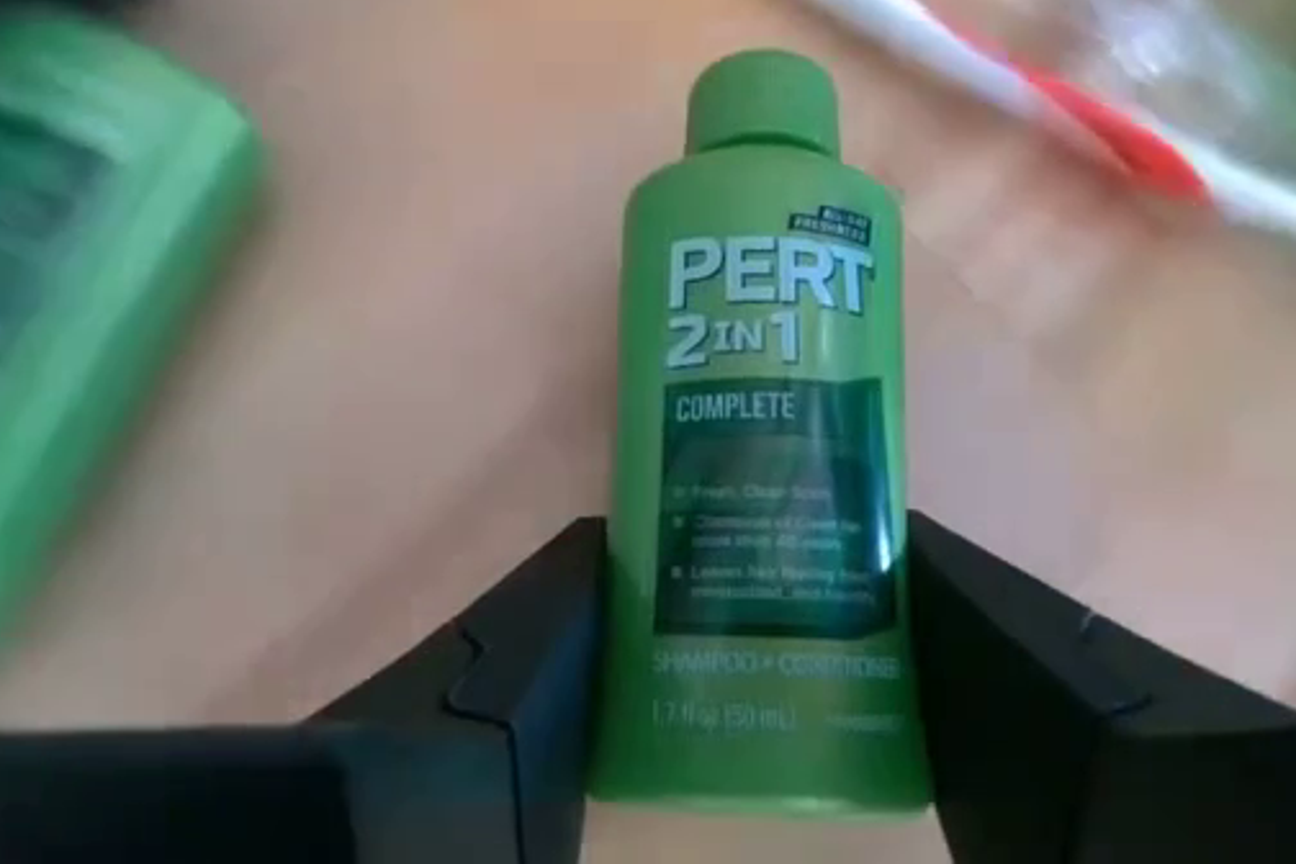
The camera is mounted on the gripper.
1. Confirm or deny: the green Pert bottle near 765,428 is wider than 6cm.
No.
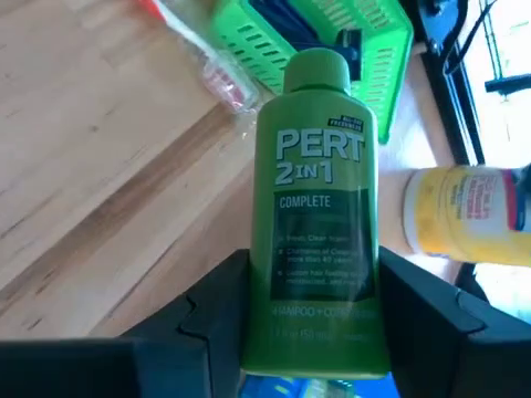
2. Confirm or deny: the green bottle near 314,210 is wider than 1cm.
Yes.
